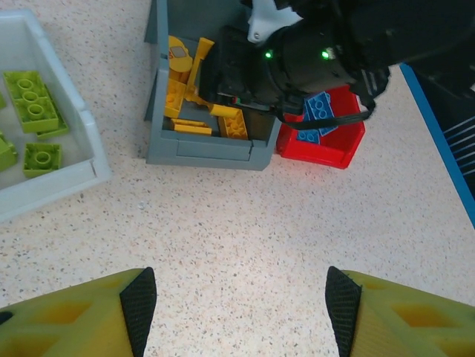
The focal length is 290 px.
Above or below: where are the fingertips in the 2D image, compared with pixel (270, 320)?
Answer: above
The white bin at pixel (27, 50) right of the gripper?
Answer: no
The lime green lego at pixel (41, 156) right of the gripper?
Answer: no
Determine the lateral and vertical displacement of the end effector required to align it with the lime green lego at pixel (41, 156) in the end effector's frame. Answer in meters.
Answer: left by 0.206 m, down by 0.041 m
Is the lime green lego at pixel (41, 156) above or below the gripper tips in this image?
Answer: above
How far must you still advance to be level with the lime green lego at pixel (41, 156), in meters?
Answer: 0.201 m
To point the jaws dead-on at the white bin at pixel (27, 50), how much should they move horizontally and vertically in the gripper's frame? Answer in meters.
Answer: left by 0.237 m, up by 0.055 m
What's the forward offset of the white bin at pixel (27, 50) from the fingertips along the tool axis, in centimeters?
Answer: 27.0 cm
